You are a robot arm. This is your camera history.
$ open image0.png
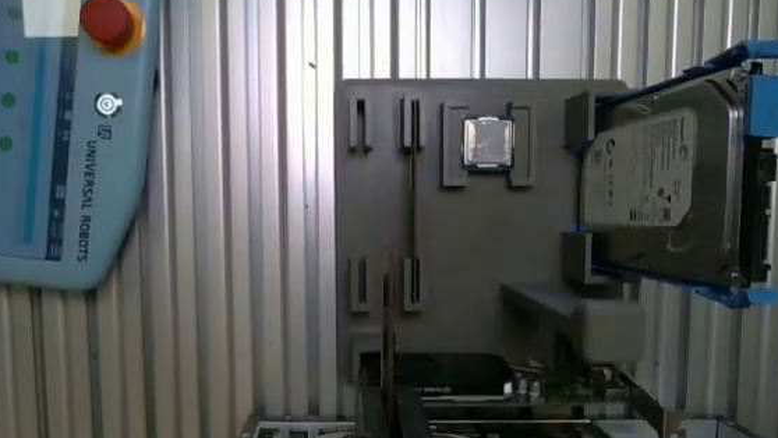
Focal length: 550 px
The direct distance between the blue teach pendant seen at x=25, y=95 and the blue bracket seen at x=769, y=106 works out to 16.1in.
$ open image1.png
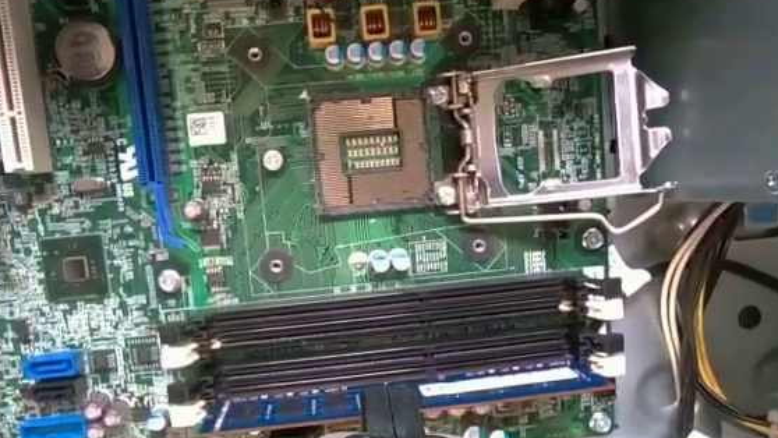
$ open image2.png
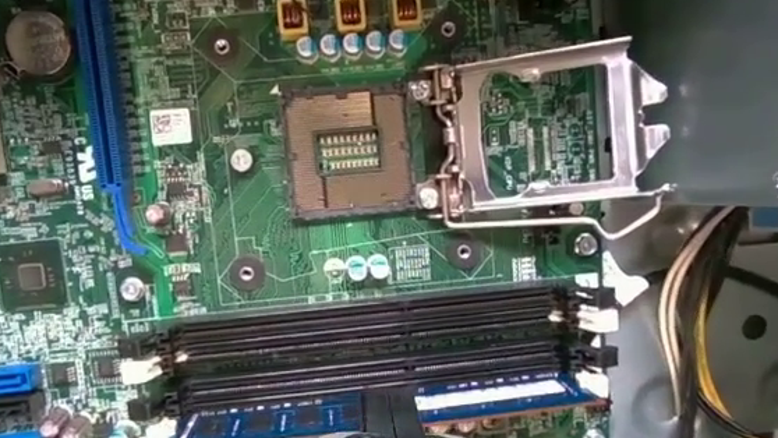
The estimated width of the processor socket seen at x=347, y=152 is 1.6in.
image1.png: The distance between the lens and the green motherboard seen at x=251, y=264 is 7.9in.
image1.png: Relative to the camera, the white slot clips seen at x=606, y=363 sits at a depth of 7.6in.
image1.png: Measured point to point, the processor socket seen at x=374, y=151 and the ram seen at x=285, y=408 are 3.7in apart.
